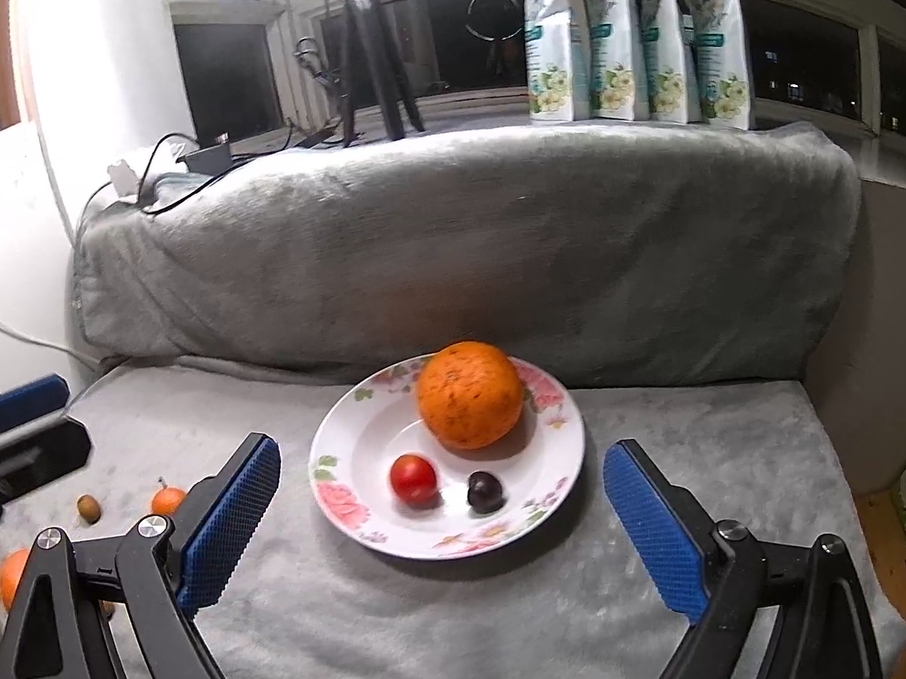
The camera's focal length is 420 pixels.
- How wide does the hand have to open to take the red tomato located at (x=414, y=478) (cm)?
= 3
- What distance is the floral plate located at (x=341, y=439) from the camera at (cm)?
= 28
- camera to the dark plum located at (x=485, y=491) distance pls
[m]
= 0.23
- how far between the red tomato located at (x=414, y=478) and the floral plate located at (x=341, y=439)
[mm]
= 71
